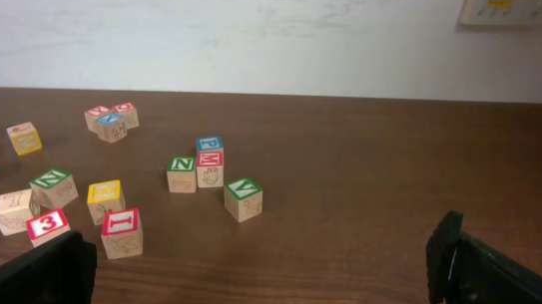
Prompt: How far is the yellow-faced cube at 22,133 laterally from where the fingertips are? Reply in plain English.
Response: The side-to-side move that centers the gripper on the yellow-faced cube at 22,133 is 11.8 inches left.

Prompt: How far does the TCP still need to travel forward to reach the level of the yellow-faced cube at 22,133? Reply in plain English.
Response: Projected onto the approach axis, the distance from the fingertips to the yellow-faced cube at 22,133 comes to 12.4 inches.

